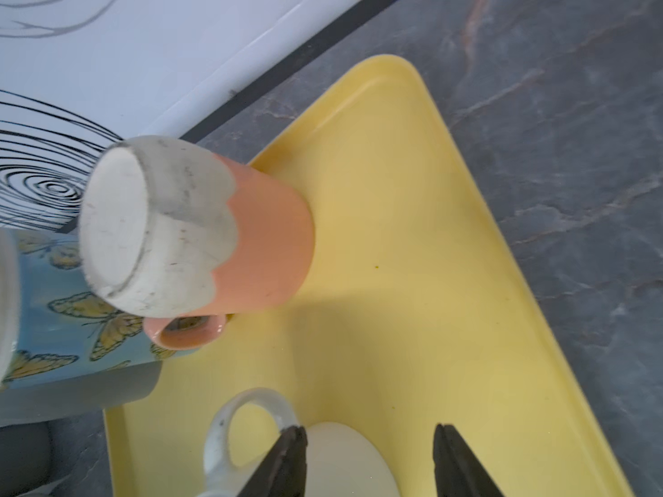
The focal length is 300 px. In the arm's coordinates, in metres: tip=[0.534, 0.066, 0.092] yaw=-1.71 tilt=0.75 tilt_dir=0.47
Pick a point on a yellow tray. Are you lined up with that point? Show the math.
Yellow tray: pixel (410, 338)
Where the gripper would land, going straight down: (431, 387)
Gap right in the picture: about -0.011 m
Gap up in the picture: about 0.024 m
Picture right, in the arm's axes = (cos(yaw), sin(yaw)) = (cos(-1.71), sin(-1.71)) = (-0.139, -0.990)
Picture up, in the arm's axes = (-sin(yaw), cos(yaw)) = (0.990, -0.139)
Move = gap right * picture right + gap up * picture up = -0.011 * (-0.139, -0.990) + 0.024 * (0.990, -0.139) = (0.025, 0.008) m
Goal = tip + move = (0.534, 0.066) + (0.025, 0.008) = (0.559, 0.074) m
Length of the move = sqrt(0.025^2 + 0.008^2) = 0.026 m
Lined up (within 0.02 m)? 0.026 >= 0.02, so no
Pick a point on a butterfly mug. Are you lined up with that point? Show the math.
Butterfly mug: pixel (38, 331)
Where the gripper would land, going straight down: (431, 387)
Gap right in the picture: about -0.177 m
Gap up in the picture: about 0.030 m
Picture right, in the arm's axes = (cos(yaw), sin(yaw)) = (cos(-1.71), sin(-1.71)) = (-0.139, -0.990)
Picture up, in the arm's axes = (-sin(yaw), cos(yaw)) = (0.990, -0.139)
Move = gap right * picture right + gap up * picture up = -0.177 * (-0.139, -0.990) + 0.030 * (0.990, -0.139) = (0.054, 0.171) m
Goal = tip + move = (0.534, 0.066) + (0.054, 0.171) = (0.588, 0.237) m
Length of the move = sqrt(0.054^2 + 0.171^2) = 0.179 m
Lined up (within 0.02 m)? 0.179 >= 0.02, so no
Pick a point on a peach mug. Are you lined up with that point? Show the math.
Peach mug: pixel (197, 231)
Where the gripper would land, going straight down: (431, 387)
Gap right in the picture: about -0.076 m
Gap up in the picture: about 0.070 m
Picture right, in the arm's axes = (cos(yaw), sin(yaw)) = (cos(-1.71), sin(-1.71)) = (-0.139, -0.990)
Picture up, in the arm's axes = (-sin(yaw), cos(yaw)) = (0.990, -0.139)
Move = gap right * picture right + gap up * picture up = -0.076 * (-0.139, -0.990) + 0.070 * (0.990, -0.139) = (0.080, 0.066) m
Goal = tip + move = (0.534, 0.066) + (0.080, 0.066) = (0.614, 0.132) m
Length of the move = sqrt(0.080^2 + 0.066^2) = 0.104 m
Lined up (within 0.02 m)? 0.104 >= 0.02, so no
